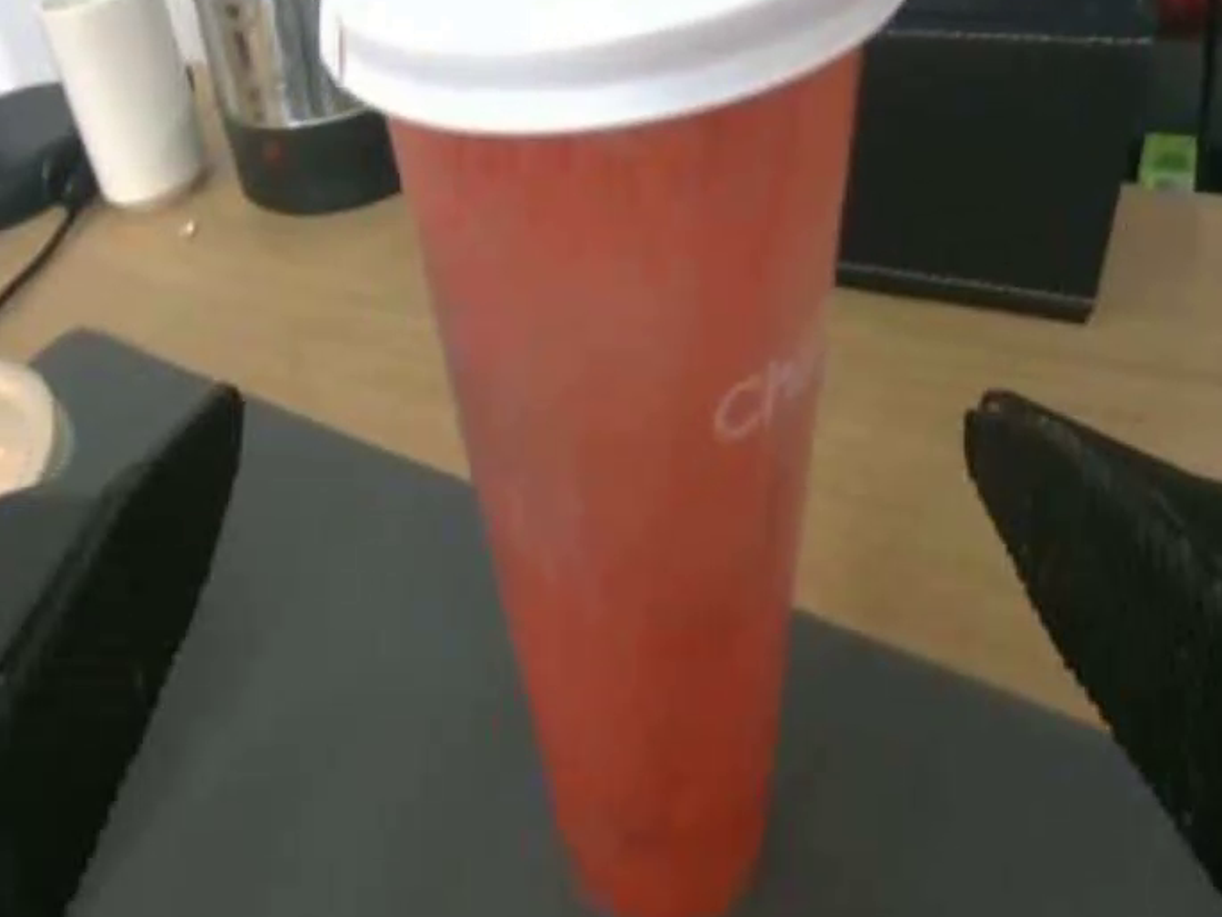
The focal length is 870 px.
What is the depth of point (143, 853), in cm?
25.3
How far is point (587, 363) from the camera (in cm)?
12.3
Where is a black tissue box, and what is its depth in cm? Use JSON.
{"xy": [1007, 79], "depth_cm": 32.0}
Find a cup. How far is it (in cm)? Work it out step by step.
Position in the image: (107, 16)
Opposite edges: (69, 105), (184, 66)
Span in the image = √((184 - 69)² + (105 - 66)²) = 121 px
Actual span ≈ 6.8 cm
Distance from the camera = focal length · actual span / span in the image = 870 · 6.8 / 121 = 48.9 cm
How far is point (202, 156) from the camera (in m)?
0.553
